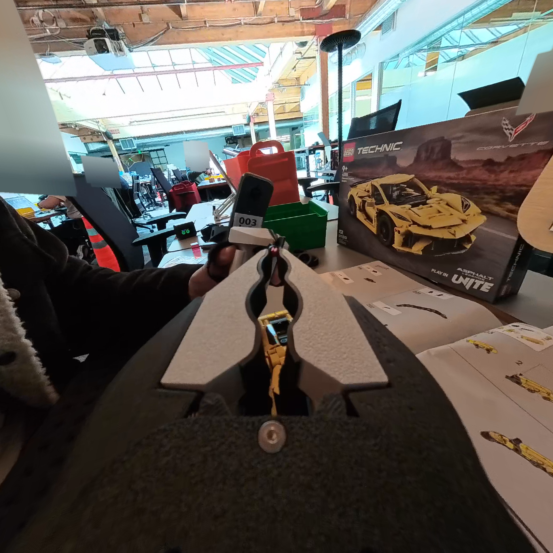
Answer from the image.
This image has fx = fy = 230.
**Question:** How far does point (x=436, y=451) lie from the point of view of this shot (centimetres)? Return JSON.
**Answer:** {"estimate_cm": 5.1}

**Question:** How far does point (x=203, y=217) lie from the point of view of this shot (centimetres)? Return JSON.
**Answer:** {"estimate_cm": 130.5}

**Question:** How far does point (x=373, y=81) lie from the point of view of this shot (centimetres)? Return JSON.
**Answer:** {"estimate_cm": 493.4}

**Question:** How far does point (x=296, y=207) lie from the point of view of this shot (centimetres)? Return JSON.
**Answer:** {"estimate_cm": 80.5}

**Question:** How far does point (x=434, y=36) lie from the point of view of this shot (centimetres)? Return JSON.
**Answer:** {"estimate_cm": 387.1}

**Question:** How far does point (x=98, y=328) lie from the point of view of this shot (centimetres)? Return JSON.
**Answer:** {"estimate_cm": 35.2}

